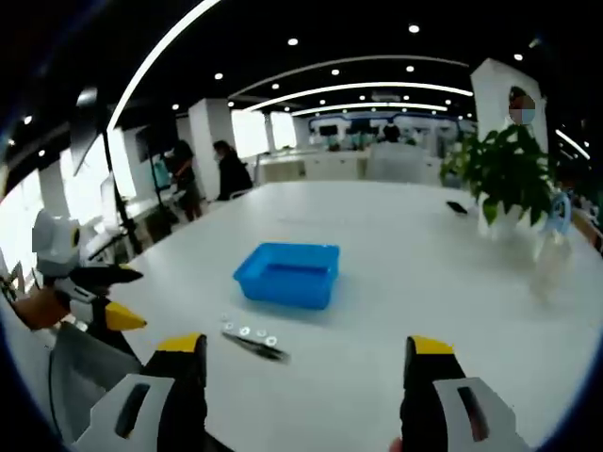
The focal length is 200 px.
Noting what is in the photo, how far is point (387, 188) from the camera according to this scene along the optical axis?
860 mm

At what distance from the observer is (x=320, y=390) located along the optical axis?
0.616 feet

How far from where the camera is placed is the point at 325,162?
2.614 meters

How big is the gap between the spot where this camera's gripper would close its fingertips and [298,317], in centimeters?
18.3

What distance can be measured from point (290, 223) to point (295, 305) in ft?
1.110

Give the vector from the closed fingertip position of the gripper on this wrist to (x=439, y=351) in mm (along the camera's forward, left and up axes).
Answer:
(-55, -63, 6)

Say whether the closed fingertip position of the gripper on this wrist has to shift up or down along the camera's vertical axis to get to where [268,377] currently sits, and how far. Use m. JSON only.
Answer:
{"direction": "down", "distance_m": 0.114}

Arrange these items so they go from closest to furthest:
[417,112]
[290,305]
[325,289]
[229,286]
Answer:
[325,289]
[290,305]
[229,286]
[417,112]

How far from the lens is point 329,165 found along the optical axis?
260.9 cm

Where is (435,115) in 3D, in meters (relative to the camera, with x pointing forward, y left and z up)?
(3.714, -3.524, 3.335)

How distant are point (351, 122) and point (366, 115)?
470mm

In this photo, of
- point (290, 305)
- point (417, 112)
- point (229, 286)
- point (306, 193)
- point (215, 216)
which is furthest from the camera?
point (417, 112)

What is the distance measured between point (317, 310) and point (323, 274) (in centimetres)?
8.8

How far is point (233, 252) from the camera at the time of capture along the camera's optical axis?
0.499 metres

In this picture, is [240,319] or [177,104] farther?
[177,104]

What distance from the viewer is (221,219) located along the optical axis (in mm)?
732

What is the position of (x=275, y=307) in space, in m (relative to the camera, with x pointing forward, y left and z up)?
(0.323, 0.049, -0.115)

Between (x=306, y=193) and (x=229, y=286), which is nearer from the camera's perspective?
(x=229, y=286)

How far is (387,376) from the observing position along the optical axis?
0.618 ft

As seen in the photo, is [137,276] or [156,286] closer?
[156,286]

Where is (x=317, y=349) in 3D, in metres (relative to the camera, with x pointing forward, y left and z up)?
(0.242, -0.019, -0.150)

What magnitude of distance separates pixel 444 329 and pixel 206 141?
4.094 metres

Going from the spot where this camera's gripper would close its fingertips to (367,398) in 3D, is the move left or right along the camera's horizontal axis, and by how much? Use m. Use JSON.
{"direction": "right", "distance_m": 0.069}

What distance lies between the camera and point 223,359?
233mm

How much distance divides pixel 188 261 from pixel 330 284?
0.399 metres

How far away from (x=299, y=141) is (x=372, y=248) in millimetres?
5196

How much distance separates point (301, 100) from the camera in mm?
4483
